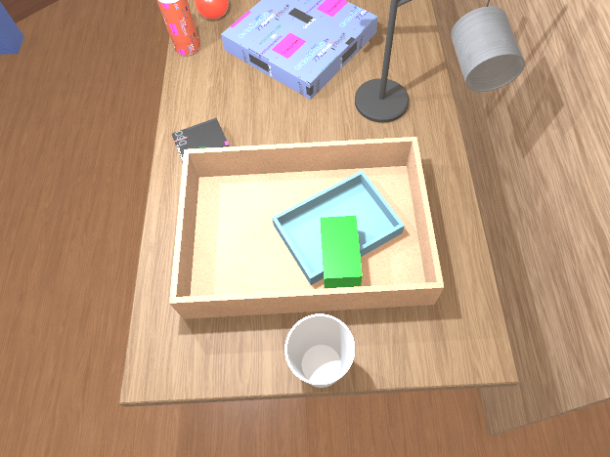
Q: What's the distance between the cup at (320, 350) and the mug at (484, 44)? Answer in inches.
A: About 20.4 inches apart.
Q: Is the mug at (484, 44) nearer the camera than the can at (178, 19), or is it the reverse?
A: I'd say the mug.
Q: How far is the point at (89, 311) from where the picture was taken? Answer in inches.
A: I'd estimate 66.1 inches.
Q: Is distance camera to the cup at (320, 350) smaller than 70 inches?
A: Yes.
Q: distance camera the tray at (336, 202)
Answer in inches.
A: 33.1 inches, roughly.
